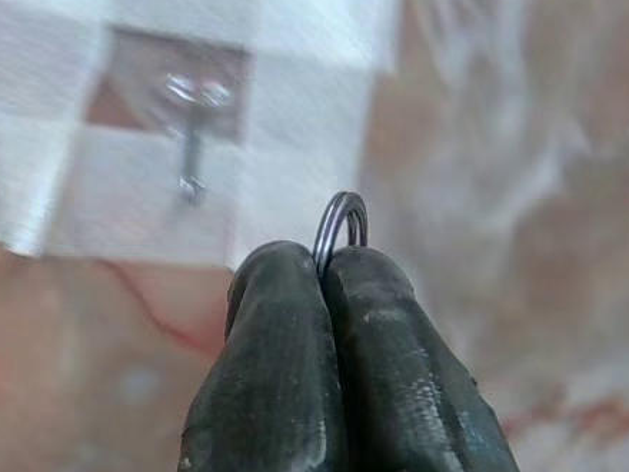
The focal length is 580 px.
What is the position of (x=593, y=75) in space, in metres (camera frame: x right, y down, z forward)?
(0.081, -0.047, 0.180)

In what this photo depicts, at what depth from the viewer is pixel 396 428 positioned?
0.059 metres

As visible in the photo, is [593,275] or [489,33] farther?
[593,275]

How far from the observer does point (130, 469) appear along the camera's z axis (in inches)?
6.67

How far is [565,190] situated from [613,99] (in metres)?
0.030

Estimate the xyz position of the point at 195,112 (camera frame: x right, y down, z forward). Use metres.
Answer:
(-0.030, -0.031, 0.143)

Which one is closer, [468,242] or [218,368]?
[218,368]

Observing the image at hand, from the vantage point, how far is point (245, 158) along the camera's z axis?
150 mm

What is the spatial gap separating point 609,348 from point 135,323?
6.64 inches

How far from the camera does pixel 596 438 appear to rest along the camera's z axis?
0.761 ft

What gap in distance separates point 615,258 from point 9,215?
190 millimetres

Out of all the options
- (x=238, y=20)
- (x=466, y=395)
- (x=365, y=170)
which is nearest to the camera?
(x=466, y=395)

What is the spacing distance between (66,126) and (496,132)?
11.8cm

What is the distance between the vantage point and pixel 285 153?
15.4 cm

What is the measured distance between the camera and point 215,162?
0.148m

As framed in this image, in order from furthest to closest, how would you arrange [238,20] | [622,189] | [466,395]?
[622,189] → [238,20] → [466,395]

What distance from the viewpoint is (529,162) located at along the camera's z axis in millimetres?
181

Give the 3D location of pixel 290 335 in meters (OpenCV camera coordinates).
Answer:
(-0.003, 0.011, 0.066)

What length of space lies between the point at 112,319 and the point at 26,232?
3.3cm

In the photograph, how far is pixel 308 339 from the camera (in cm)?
6.7

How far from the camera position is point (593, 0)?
17.2cm

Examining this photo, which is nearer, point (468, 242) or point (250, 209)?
point (250, 209)
